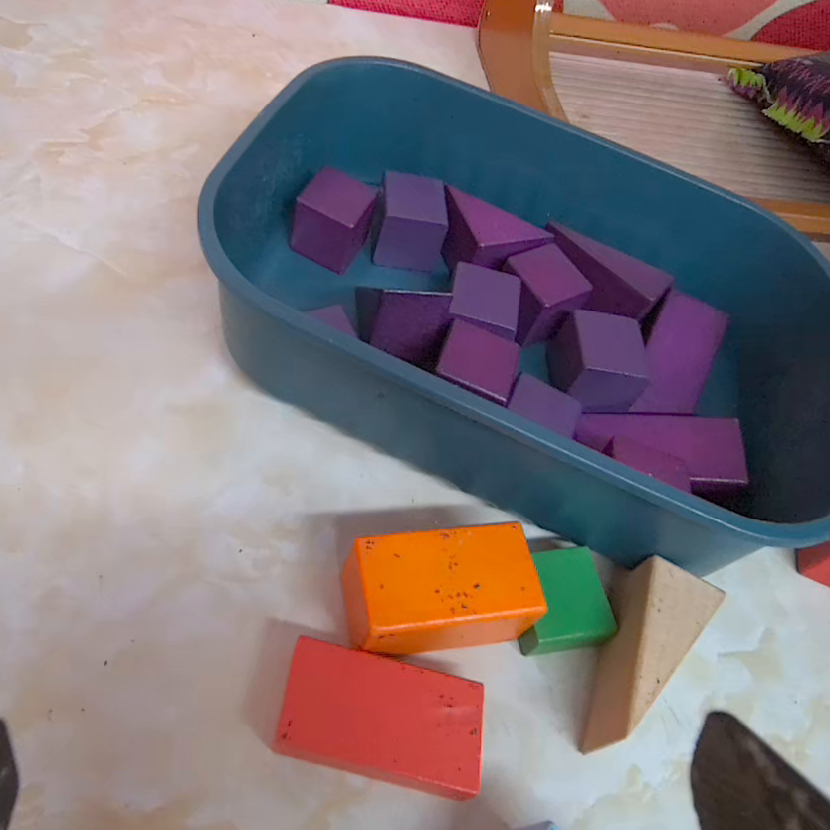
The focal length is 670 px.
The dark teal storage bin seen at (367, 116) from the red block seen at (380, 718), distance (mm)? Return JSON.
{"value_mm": 237}
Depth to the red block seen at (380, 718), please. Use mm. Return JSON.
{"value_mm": 197}
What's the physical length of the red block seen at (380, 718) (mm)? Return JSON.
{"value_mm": 59}
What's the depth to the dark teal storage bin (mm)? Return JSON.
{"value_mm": 314}
